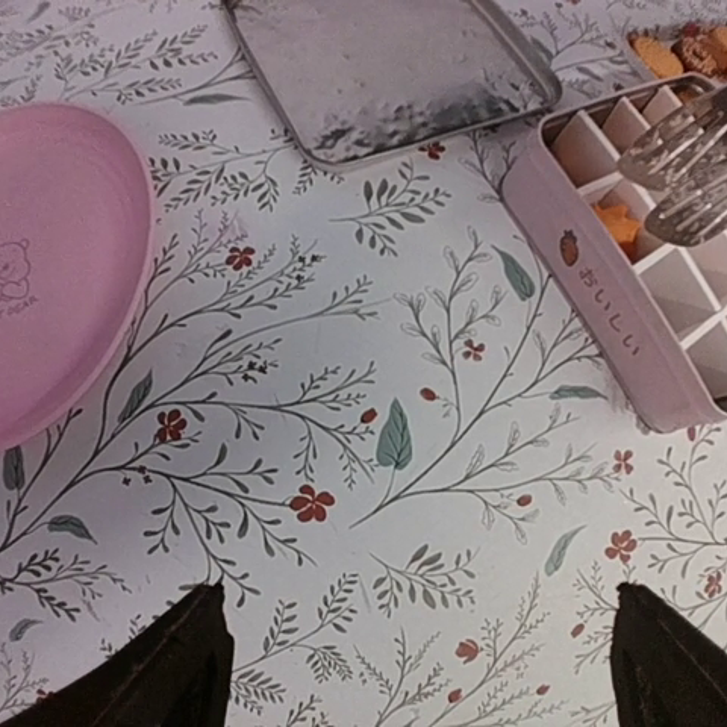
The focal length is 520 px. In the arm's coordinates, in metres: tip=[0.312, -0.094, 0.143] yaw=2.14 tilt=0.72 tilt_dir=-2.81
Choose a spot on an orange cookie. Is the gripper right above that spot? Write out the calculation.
Orange cookie: at (655, 53)
Going straight down, the gripper lands at: (359, 543)
Offset right in the image: about 0.222 m
Offset up in the image: about 0.352 m
Image right, in the arm's axes = (cos(yaw), sin(yaw)) = (cos(2.14), sin(2.14)) = (-0.539, 0.842)
Image up, in the arm's axes = (-sin(yaw), cos(yaw)) = (-0.842, -0.539)
Move = offset right * image right + offset up * image up = 0.222 * (-0.539, 0.842) + 0.352 * (-0.842, -0.539) = (-0.416, -0.003) m
Target = tip + move = (0.312, -0.094) + (-0.416, -0.003) = (-0.104, -0.097) m
Distance to move = sqrt((-0.416)^2 + (-0.003)^2) = 0.416 m
Lined up (within 0.02 m)? 0.416 >= 0.02, so no
